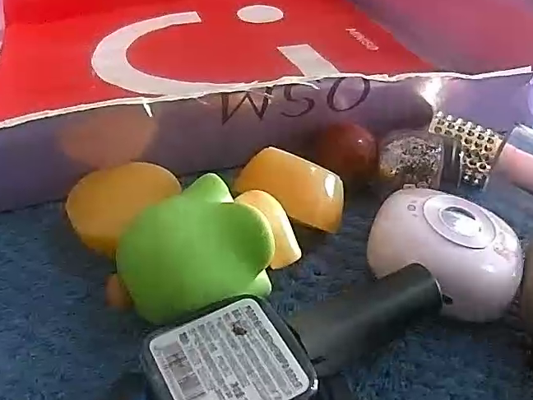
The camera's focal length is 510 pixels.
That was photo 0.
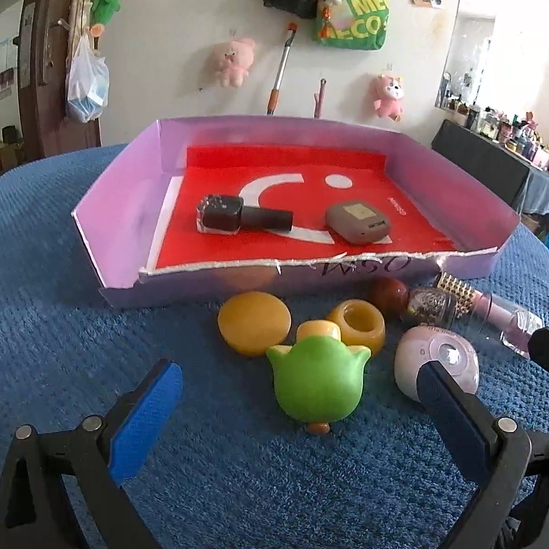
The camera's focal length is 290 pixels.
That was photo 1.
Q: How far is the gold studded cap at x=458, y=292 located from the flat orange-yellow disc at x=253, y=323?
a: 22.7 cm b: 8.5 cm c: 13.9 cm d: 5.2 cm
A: c
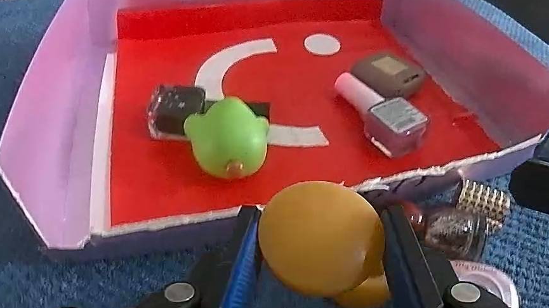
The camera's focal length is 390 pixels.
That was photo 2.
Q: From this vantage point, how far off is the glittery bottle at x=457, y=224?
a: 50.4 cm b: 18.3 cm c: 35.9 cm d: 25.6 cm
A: b
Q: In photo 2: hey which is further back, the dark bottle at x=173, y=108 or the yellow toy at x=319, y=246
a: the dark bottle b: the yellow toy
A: a
